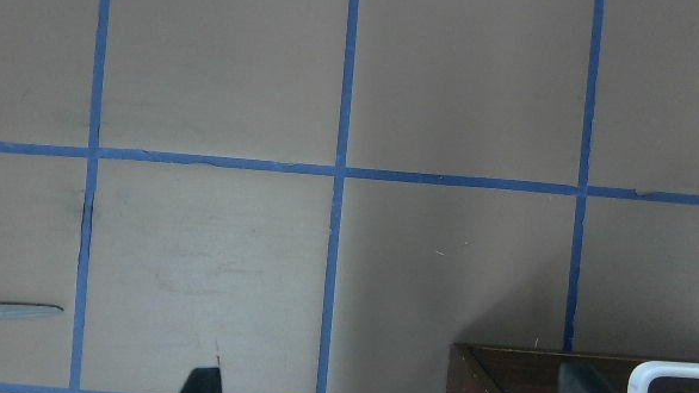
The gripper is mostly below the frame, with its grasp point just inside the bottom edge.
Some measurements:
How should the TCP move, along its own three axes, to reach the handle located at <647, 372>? Right by 19.9 centimetres, down by 10.0 centimetres and forward by 21.5 centimetres
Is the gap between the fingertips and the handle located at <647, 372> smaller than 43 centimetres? Yes
